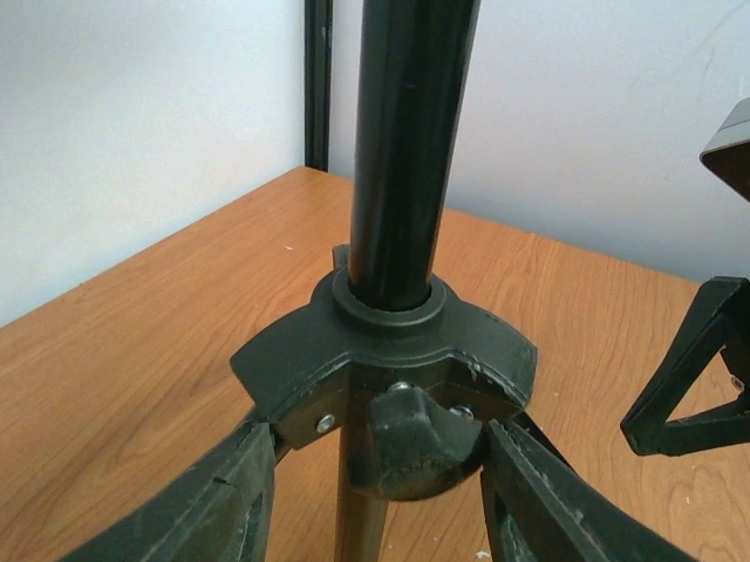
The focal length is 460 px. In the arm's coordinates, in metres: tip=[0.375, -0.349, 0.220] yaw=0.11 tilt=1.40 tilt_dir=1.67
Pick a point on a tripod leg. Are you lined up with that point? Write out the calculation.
Tripod leg: at (360, 518)
Spot straight below the gripper: (377, 450)
Error right in the image ~ 0.000 m
Error up in the image ~ 0.024 m, ignoring height (the point only appears below the landing spot because of the viewpoint)
Image right, in the arm's axes = (cos(yaw), sin(yaw)) = (cos(0.11), sin(0.11)) = (0.994, 0.110)
Image up, in the arm's axes = (-sin(yaw), cos(yaw)) = (-0.110, 0.994)
Move = error right * image right + error up * image up = 0.000 * (0.994, 0.110) + 0.024 * (-0.110, 0.994) = (-0.003, 0.024) m
Goal = tip + move = (0.375, -0.349) + (-0.003, 0.024) = (0.372, -0.325) m
Length of the move = sqrt((-0.003)**2 + 0.024**2) = 0.024 m
Lined up (within 0.02 m)? 0.024 >= 0.02, so no
